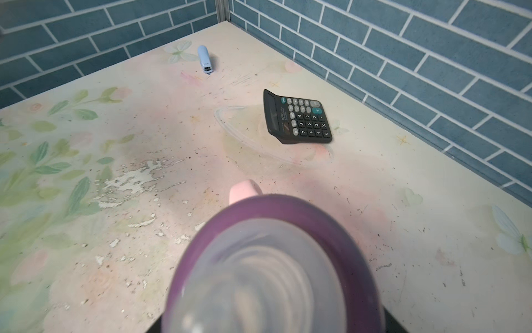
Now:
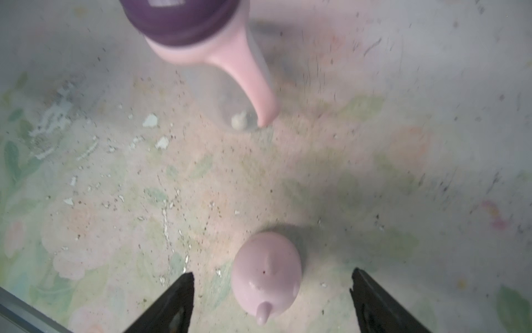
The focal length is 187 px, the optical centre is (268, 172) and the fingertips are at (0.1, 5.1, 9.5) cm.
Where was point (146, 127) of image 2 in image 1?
[196, 231]
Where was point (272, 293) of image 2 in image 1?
out of view
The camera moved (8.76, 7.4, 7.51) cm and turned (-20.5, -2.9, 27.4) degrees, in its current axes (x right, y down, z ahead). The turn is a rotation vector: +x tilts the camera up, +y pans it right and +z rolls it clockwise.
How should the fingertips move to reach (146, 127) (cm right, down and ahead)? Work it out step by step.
In image 1: (196, 231)
Lens distortion: small
Corrected for the turn = (196, 231) rotated by (20.5, 2.9, -27.4) degrees = (228, 186)
Shift in x = 228 − 146 = 82 px
Pixels from centre = 228 − 268 = -40 px
Depth = (focal length × move right − pixels from centre × move ahead) ÷ shift = (187 × 8.76 − (-40) × 7.51) ÷ 82 = (1638.12 − (-300.4)) ÷ 82 = 1938.52 ÷ 82 = 23.6 cm
Right of the camera ≈ -15.5 cm
Down from the camera ≈ -5.3 cm
Offset = (right, down, depth) − fingertips = (-15.5, -5.3, 23.6) − (0.1, 5.1, 9.5) = (-15.6, -10.4, 14.1) cm
Would closing now pinch that exact spot? no
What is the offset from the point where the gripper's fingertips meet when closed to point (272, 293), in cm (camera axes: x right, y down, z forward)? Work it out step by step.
In image 1: out of view, so can't triangulate
Depth by eye ≈ 14.5 cm
Right of the camera ≈ 0.3 cm
Down from the camera ≈ 8.7 cm
Offset = (right, down, depth) − fingertips = (0.3, 8.7, 14.5) − (0.1, 5.1, 9.5) = (0.2, 3.6, 5.0) cm
Would closing now pinch that exact spot? no
